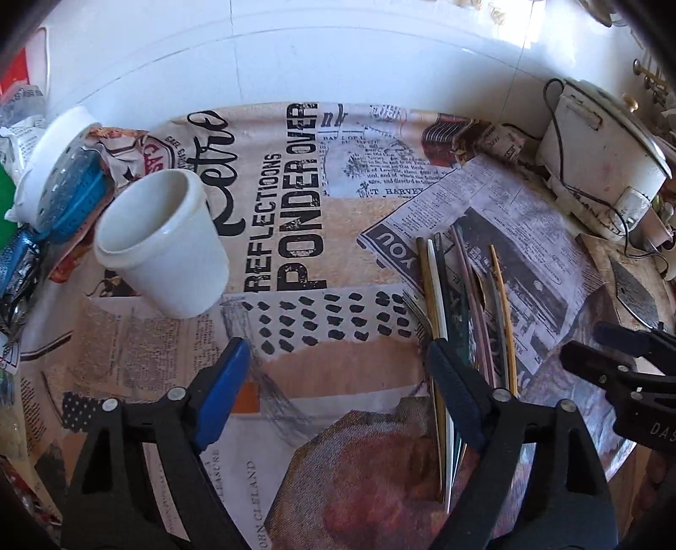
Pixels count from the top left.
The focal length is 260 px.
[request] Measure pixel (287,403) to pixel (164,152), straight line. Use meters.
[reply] 0.407 meters
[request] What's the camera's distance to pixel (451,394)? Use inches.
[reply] 3.3 inches
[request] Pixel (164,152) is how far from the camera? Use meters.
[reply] 0.317 meters
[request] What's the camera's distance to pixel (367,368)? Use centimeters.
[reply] 17.8 centimeters
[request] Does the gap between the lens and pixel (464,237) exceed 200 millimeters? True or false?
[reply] true
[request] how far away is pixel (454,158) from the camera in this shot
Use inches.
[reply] 13.5 inches
